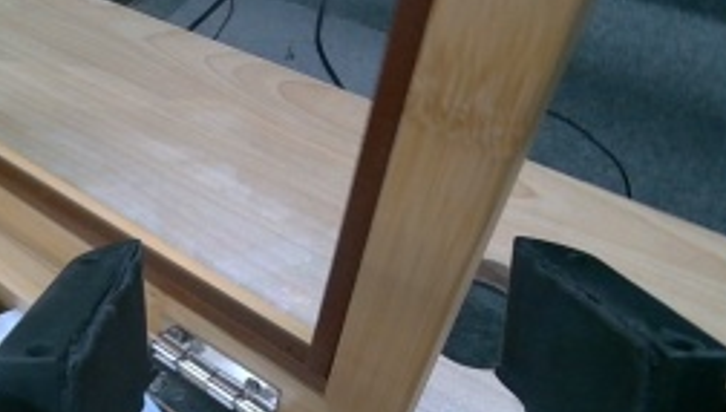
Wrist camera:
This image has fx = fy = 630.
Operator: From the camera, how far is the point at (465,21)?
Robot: Around 89 mm
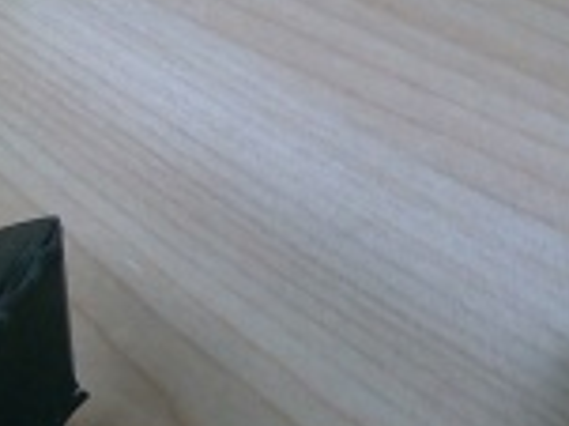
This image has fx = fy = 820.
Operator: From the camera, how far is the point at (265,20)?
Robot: Around 139 mm
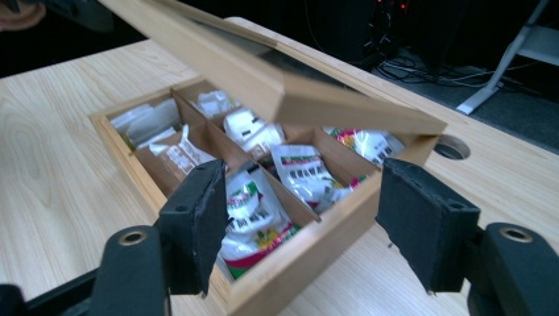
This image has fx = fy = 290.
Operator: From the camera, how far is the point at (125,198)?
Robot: Around 290 mm
